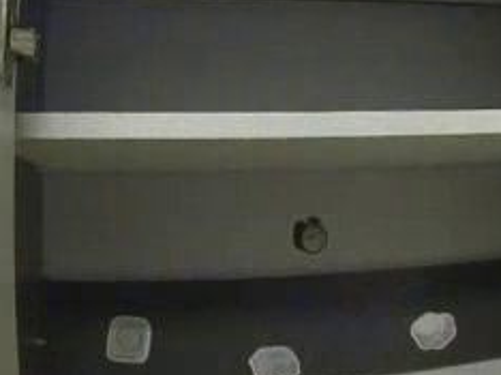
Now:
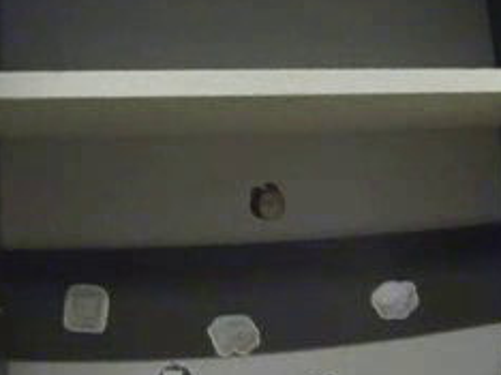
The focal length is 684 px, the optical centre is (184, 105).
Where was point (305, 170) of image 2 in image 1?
[346, 204]
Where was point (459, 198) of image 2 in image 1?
[497, 231]
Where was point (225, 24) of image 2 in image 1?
[270, 58]
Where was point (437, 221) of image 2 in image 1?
[476, 254]
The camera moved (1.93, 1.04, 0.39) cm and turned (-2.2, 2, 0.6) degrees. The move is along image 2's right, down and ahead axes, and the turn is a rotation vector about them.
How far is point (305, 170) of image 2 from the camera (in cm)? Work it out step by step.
Match in image 1: (346, 204)
Lens distortion: too large to triangulate
Depth by eye ~ 62.7 cm
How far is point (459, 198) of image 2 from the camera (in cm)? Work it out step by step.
Match in image 1: (497, 231)
Lens distortion: too large to triangulate
Depth by eye ~ 63.7 cm
